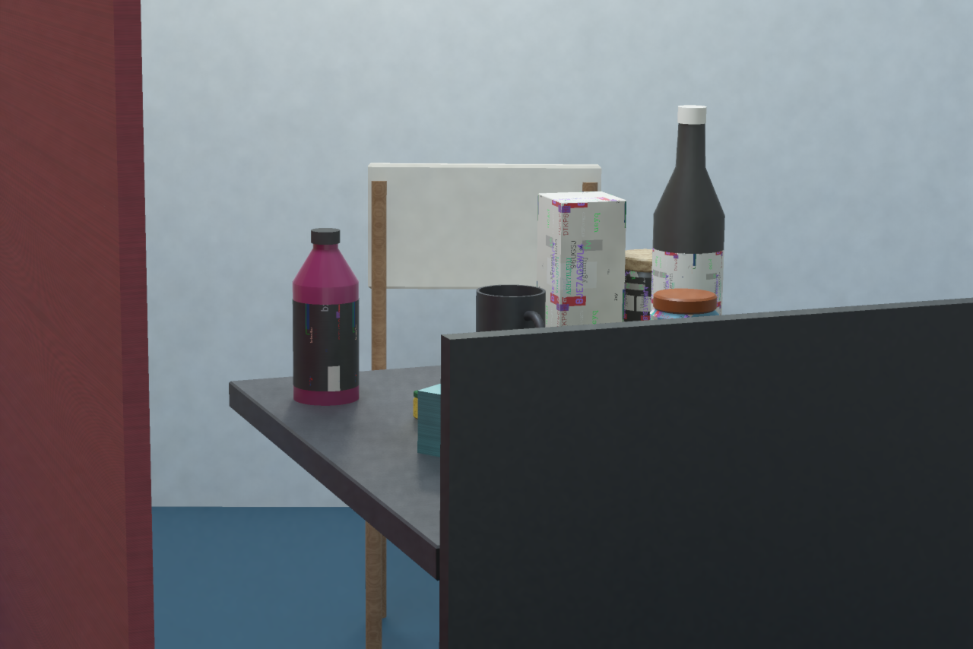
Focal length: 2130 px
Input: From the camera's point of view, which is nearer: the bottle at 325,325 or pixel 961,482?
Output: pixel 961,482
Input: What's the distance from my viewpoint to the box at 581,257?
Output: 2.3 metres
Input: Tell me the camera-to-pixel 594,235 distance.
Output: 2.3 metres
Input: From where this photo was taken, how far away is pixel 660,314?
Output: 2.1 metres
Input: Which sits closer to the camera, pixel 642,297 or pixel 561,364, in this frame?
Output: pixel 561,364
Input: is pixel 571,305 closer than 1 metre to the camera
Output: no
